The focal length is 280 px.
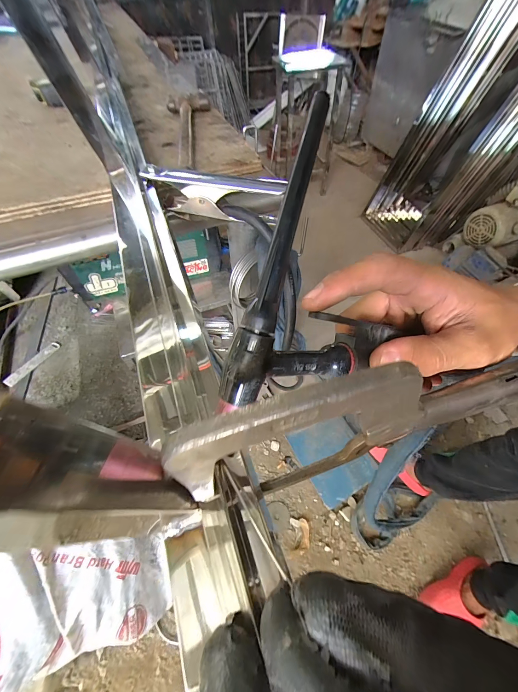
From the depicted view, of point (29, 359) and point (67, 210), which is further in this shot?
point (29, 359)

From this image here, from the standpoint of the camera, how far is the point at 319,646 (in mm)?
83

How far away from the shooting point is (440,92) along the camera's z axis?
4.236ft

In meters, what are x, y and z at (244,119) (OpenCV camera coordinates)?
(-0.119, -1.858, 2.290)

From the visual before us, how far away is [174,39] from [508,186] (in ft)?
7.128

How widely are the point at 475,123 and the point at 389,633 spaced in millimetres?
2251

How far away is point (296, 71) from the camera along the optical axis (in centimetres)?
136.2

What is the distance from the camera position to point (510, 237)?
1243mm

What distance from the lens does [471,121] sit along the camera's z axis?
4.921ft

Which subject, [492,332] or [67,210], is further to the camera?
[67,210]

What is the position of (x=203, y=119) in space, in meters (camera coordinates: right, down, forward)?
(-0.103, -0.417, 0.513)

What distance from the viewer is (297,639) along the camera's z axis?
8.4 cm

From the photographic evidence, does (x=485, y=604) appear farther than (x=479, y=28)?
No

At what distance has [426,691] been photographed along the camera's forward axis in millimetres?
80

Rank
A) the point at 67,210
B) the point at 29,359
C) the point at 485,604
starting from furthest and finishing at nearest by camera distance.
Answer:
1. the point at 29,359
2. the point at 485,604
3. the point at 67,210

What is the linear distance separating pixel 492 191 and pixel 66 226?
1.772m

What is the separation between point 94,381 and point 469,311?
1089mm

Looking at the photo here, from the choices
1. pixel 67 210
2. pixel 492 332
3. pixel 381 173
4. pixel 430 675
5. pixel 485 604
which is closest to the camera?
pixel 430 675

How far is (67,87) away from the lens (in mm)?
279

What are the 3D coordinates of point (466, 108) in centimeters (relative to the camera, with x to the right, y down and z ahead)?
(105.9, -120.9, 142.0)

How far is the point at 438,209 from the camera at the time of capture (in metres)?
1.405

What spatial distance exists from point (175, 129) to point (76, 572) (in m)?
0.877

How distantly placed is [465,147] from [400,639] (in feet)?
7.598
